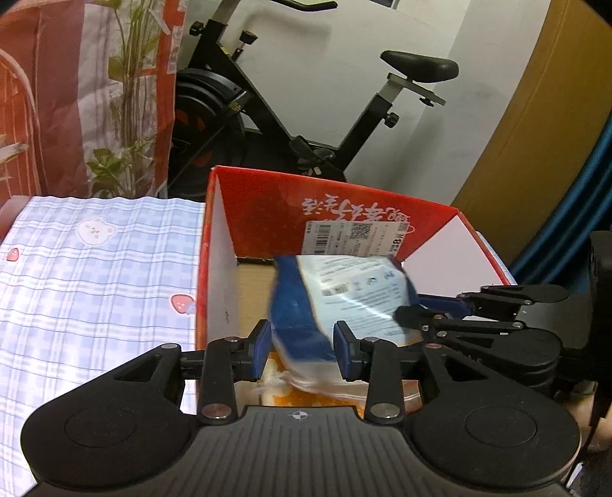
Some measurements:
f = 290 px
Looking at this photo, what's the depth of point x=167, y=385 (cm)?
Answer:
Point x=167, y=385 appears at a camera distance of 6.8 cm.
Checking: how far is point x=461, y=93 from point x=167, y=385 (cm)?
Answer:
The distance from point x=461, y=93 to point x=167, y=385 is 110.3 cm.
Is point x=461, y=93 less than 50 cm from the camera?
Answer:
No
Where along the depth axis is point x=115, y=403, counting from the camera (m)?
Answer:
Point x=115, y=403 appears at a camera distance of 0.053 m.
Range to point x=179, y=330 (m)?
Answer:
In camera coordinates, point x=179, y=330 has a depth of 0.259 m.
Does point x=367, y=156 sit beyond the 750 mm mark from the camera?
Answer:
Yes
